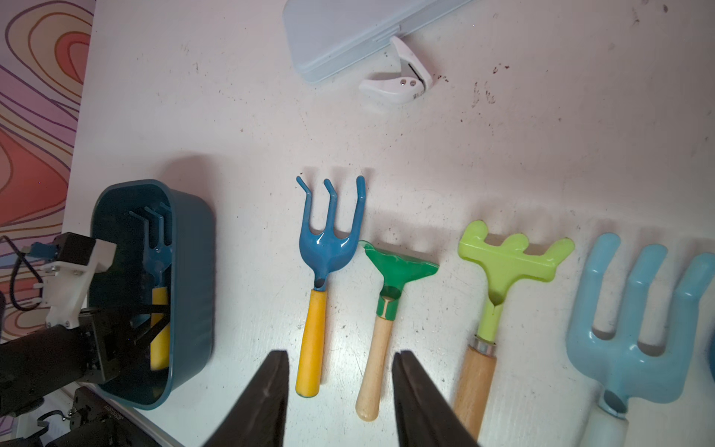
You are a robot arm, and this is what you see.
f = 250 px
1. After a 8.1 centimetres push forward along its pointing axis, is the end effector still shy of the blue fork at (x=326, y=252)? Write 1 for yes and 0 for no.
1
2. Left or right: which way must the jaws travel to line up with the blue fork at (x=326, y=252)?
left
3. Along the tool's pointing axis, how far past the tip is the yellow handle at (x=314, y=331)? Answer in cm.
12.5 centimetres
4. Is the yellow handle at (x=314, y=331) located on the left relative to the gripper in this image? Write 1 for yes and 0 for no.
1
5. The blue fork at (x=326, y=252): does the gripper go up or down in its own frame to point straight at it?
down
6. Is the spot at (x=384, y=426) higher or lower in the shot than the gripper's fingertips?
lower
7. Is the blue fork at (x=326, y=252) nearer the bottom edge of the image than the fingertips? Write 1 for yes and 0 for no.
0
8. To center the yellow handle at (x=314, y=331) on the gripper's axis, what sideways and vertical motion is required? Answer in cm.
left by 3.4 centimetres, down by 12.3 centimetres
